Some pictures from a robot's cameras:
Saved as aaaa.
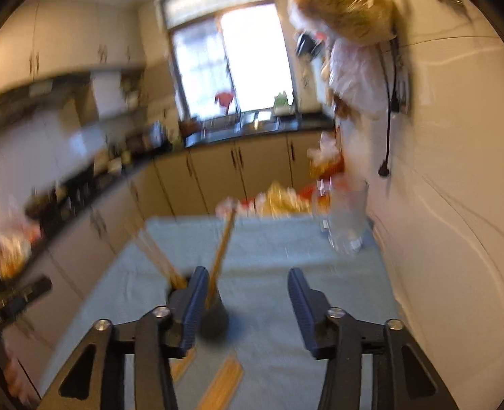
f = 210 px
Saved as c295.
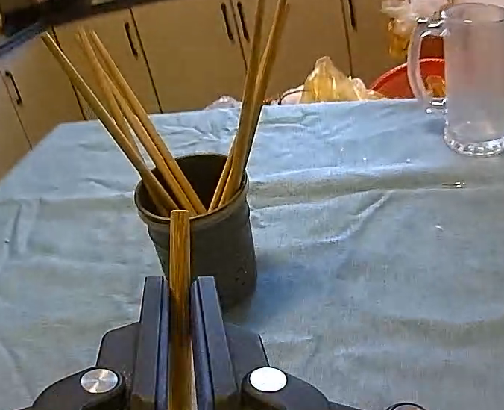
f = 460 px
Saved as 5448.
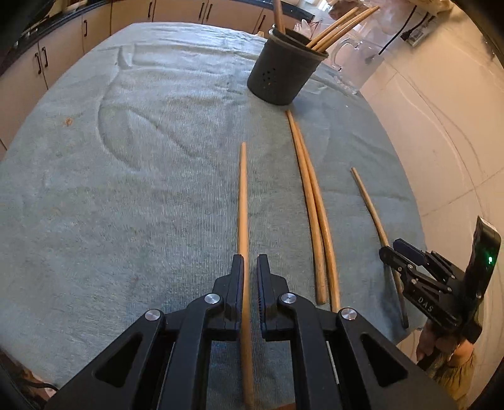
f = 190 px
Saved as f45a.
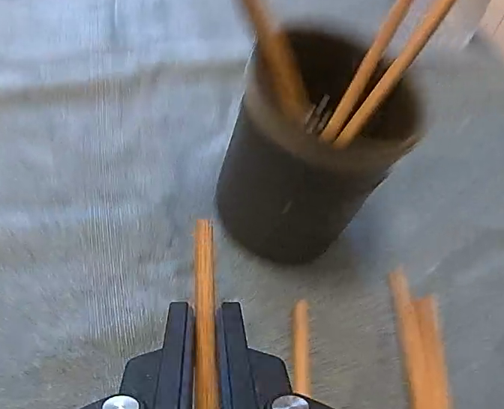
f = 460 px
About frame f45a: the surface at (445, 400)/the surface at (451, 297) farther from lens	the surface at (451, 297)
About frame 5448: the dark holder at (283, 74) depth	0.19 m
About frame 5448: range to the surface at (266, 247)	0.15 m
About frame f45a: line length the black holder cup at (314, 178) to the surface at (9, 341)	0.16 m
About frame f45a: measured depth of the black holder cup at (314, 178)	0.20 m
